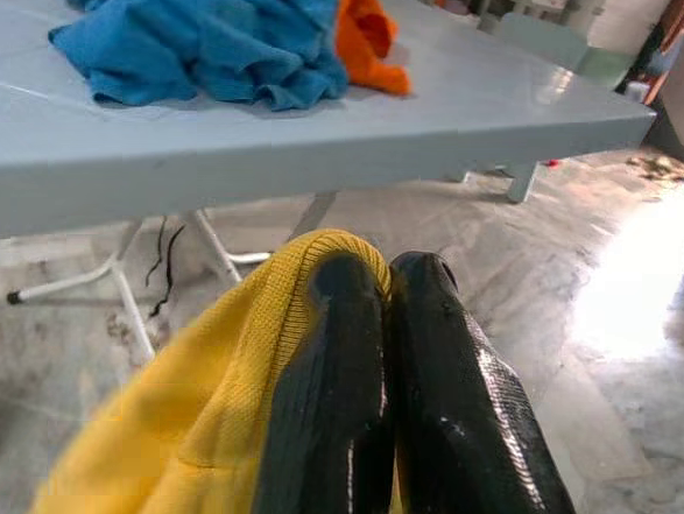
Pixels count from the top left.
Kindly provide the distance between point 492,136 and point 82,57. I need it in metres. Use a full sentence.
Between point 492,136 and point 82,57, the distance is 0.310 m.

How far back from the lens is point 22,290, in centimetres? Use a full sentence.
Seen from the camera, point 22,290 lies at a depth of 102.5 cm.

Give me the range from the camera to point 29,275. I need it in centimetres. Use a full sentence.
Point 29,275 lies at roughly 109.0 cm from the camera.

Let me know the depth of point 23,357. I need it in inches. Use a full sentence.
Point 23,357 lies at roughly 37.3 in from the camera.

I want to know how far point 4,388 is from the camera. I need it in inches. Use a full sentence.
Point 4,388 is at a depth of 35.4 in.

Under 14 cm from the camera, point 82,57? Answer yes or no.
No

